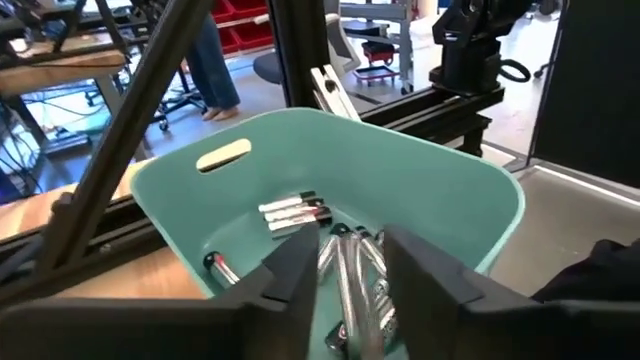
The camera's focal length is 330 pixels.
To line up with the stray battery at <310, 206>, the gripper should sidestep left.
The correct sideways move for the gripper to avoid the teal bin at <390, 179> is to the left.
